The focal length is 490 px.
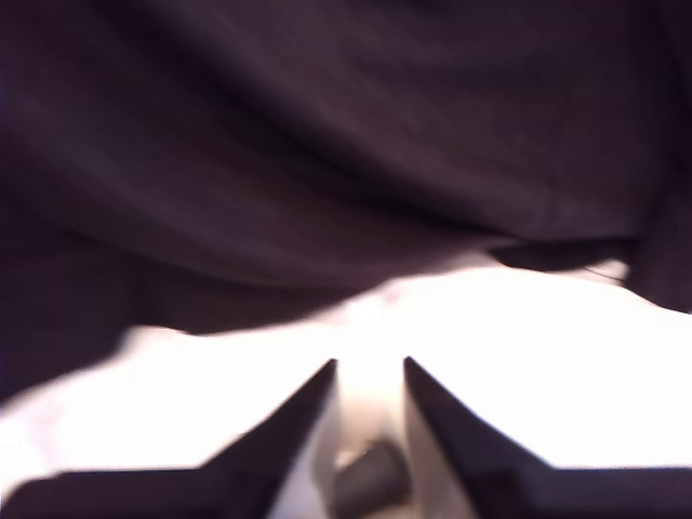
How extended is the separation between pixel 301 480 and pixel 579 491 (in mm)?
51

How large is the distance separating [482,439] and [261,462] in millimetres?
38

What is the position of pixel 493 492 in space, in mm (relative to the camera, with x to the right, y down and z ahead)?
(19, 31, 64)

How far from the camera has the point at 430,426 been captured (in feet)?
0.307

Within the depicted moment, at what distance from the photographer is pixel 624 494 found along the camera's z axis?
5.3cm

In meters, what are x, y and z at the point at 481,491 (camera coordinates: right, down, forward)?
(0.018, 0.033, 0.069)

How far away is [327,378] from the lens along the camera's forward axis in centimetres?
11.6

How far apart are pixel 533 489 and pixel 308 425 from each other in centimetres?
4.9

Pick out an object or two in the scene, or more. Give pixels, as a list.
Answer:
- grey coffee capsule (370, 477)

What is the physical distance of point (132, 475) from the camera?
59 millimetres

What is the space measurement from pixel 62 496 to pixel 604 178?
0.265 metres

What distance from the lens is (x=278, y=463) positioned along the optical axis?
0.081 meters

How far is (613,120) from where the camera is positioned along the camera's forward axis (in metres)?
0.240

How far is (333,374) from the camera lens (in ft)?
0.393

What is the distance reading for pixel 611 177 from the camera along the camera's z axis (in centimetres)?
25.4
